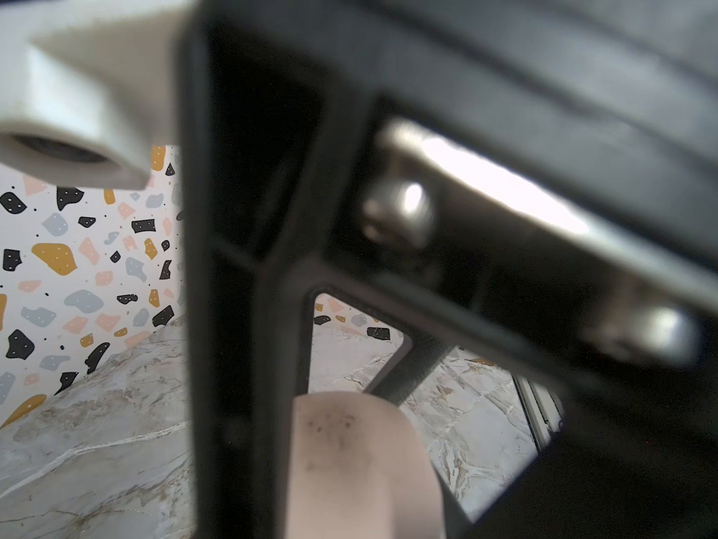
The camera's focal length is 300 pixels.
Is the pale pink charging case located at (355, 467) located more distant from the camera compared to the spot at pixel (73, 193)? no
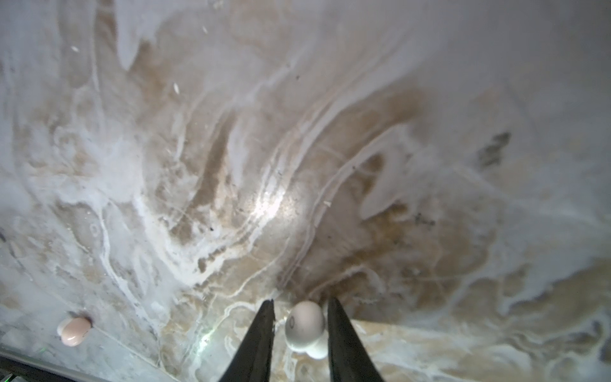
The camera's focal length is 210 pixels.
Is the spot at pixel (90, 196) located more distant from the camera compared to the spot at pixel (494, 357)? yes
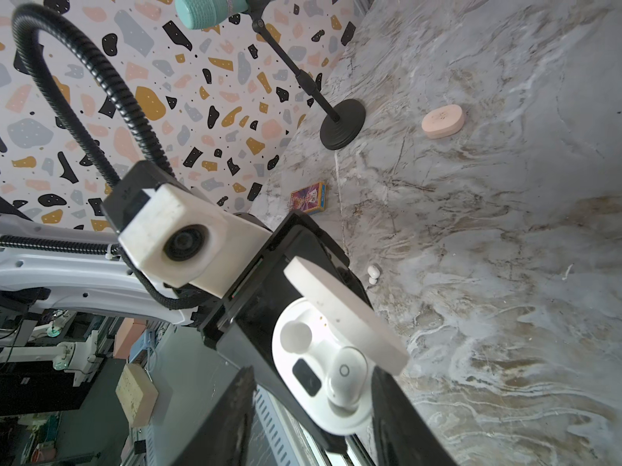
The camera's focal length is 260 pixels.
Is the open charging case located at (286, 354) located more distant from the camera compared to the spot at pixel (109, 266)? no
